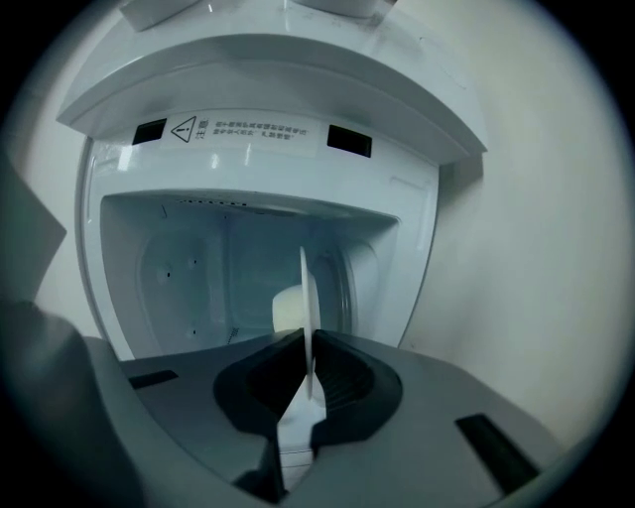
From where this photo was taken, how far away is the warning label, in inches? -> about 2.0 inches
